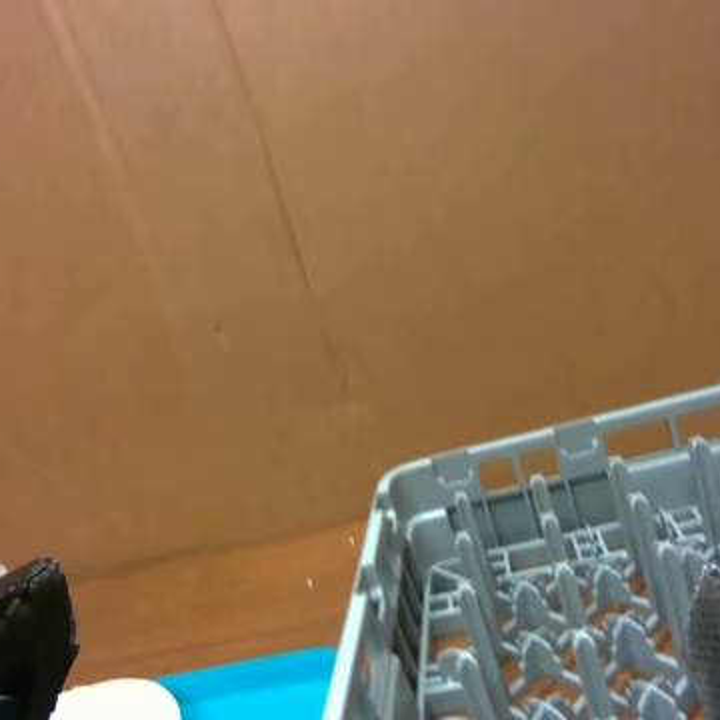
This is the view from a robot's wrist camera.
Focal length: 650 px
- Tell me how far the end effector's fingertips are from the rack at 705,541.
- Roughly 42.0 centimeters
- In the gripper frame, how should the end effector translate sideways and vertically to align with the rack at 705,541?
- Right 22.1 centimeters and down 22.5 centimeters
